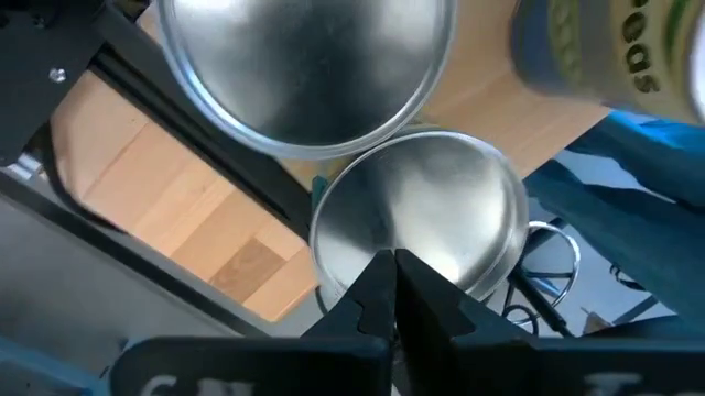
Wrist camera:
Distance from camera: which is greater, the spot at (564, 212) or the spot at (646, 237)?
[A] the spot at (646, 237)
[B] the spot at (564, 212)
[B] the spot at (564, 212)
What depth would a depth sensor at the camera report for the spot at (105, 119)?
[A] 42.8 centimetres
[B] 30.3 centimetres
[C] 60.6 centimetres
[B] 30.3 centimetres
How far away does the spot at (284, 237) sit from the point where this was shot?
[A] 36.7 centimetres
[B] 24.1 centimetres
[A] 36.7 centimetres
